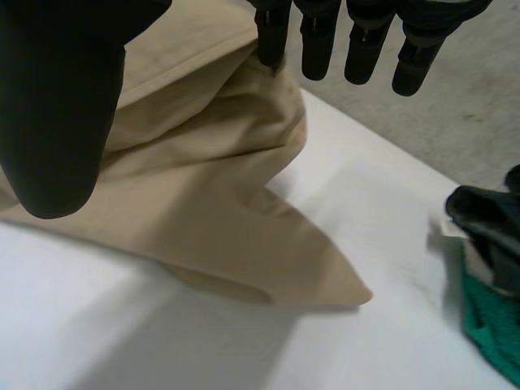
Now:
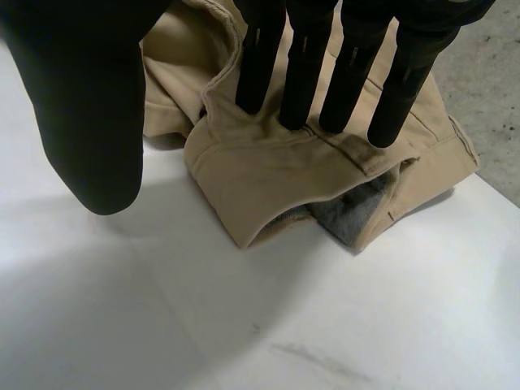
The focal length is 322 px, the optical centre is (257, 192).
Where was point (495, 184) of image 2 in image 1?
[358, 120]
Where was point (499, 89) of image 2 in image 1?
[345, 46]
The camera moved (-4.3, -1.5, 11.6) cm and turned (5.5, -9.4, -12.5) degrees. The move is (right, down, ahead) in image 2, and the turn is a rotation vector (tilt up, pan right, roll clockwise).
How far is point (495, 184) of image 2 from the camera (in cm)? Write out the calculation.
Match in image 1: (358, 120)
Lens distortion: small
Without the rotation = (358, 120) rotated by (-5.5, 9.4, 12.5) degrees = (428, 178)
Parallax in x = 428 - 495 = -67 px
Pixels from centre = 428 - 257 = 171 px
Depth = (focal length * move right - pixels from centre * move ahead) / parallax = (322 * (-4.3) - 171 * 11.6) / (-67) = (-1384.6 - 1983.6) / (-67) = -3368.2 / (-67) = 50.3 cm
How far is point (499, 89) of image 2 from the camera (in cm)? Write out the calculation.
Match in image 1: (345, 46)
Lens distortion: small
Without the rotation = (345, 46) rotated by (-5.5, 9.4, 12.5) degrees = (428, 102)
Parallax in x = 428 - 499 = -71 px
Pixels from centre = 428 - 257 = 171 px
Depth = (focal length * move right - pixels from centre * move ahead) / parallax = (322 * (-4.3) - 171 * 11.6) / (-71) = (-1384.6 - 1983.6) / (-71) = -3368.2 / (-71) = 47.4 cm
